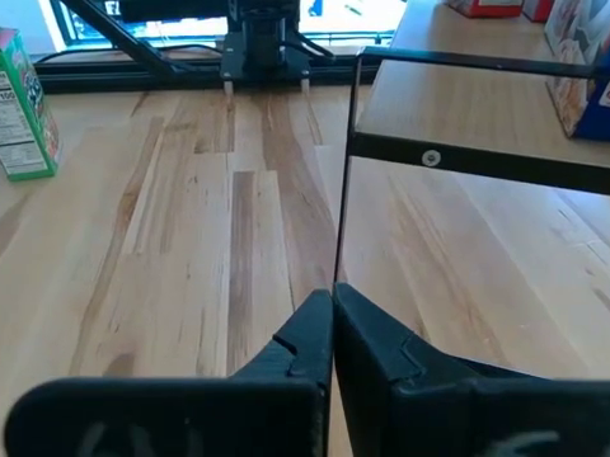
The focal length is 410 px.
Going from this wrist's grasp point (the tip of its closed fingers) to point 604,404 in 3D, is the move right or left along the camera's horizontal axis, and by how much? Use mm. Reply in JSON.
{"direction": "right", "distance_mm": 18}

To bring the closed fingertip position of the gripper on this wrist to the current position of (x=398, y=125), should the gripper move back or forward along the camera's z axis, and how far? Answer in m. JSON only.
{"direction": "forward", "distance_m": 0.073}

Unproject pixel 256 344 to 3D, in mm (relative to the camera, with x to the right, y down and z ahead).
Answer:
(-32, 75, 264)

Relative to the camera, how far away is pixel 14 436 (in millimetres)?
37

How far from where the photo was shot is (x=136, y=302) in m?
0.287

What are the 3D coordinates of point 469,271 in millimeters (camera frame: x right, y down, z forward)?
(126, 33, 320)

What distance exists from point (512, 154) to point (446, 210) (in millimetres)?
217

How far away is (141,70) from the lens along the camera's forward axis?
583 millimetres

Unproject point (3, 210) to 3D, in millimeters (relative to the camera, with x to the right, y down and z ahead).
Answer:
(-272, -17, 361)

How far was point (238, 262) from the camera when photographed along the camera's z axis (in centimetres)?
32.1

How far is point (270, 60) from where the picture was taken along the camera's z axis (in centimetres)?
56.3

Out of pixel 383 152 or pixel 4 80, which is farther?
pixel 4 80

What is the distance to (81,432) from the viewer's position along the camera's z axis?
0.119ft

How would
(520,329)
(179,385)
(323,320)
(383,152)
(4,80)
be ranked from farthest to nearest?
(4,80) → (520,329) → (383,152) → (323,320) → (179,385)

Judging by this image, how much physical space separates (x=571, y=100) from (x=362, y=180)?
24.0 cm

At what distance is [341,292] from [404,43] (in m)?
0.236

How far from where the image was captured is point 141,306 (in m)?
0.284

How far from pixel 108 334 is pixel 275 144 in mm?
275

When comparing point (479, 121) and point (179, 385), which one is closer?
point (179, 385)

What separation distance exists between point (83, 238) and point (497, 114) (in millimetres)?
314

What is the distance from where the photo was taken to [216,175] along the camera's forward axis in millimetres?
412

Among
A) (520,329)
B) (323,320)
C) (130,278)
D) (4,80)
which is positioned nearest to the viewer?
(323,320)

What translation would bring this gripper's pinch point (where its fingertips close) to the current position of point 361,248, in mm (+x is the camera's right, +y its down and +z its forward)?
(38, -3, 227)

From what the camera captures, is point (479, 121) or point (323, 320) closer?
point (323, 320)

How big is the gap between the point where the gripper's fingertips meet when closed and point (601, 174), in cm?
12.5

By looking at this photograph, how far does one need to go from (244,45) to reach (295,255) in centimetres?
36.7

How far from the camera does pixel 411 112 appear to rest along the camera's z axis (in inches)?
7.59
